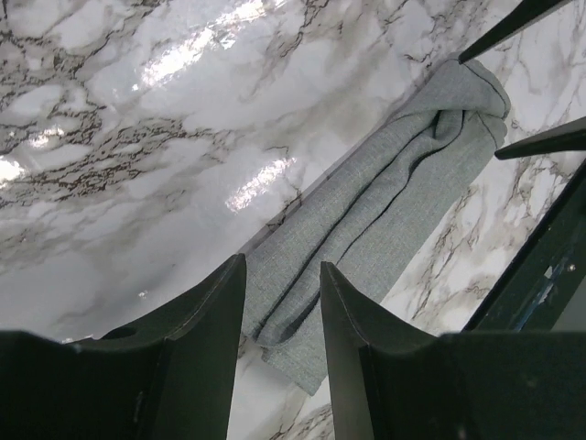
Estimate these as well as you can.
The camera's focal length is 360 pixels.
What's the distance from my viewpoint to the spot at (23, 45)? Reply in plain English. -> The z-distance from the camera to the spot at (23, 45) is 14.4 cm.
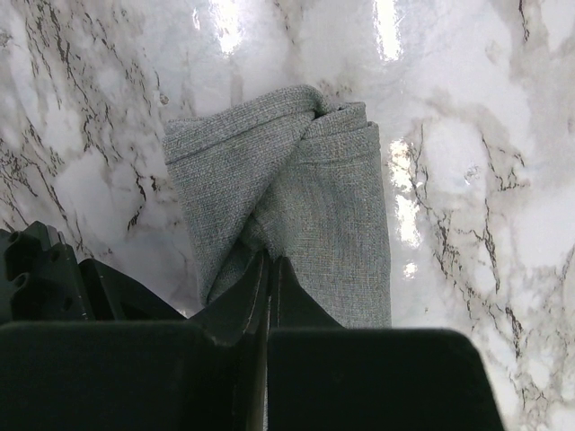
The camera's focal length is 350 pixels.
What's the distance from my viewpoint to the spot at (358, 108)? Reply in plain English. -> The z-distance from the camera to the spot at (358, 108) is 13.9 cm.
